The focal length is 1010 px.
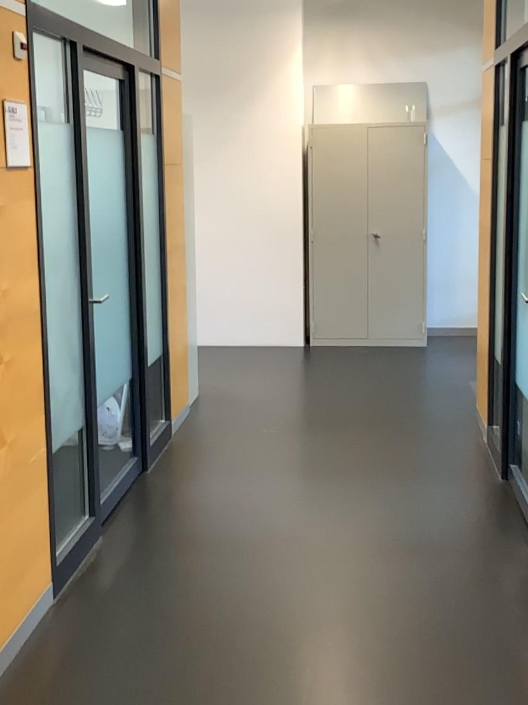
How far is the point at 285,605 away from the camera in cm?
367

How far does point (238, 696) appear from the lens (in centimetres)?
306

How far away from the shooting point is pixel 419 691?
3.08 meters

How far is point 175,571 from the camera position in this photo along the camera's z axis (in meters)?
3.97

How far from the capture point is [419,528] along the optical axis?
4.38 metres

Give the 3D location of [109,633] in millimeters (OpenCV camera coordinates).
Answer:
(-521, 945, 3470)

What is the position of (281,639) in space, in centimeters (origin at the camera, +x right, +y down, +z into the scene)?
(6, 94, 342)

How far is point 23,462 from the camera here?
338cm

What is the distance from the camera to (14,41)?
3.22 m

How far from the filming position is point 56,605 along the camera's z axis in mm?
3685

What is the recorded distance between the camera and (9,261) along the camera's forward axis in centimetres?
325
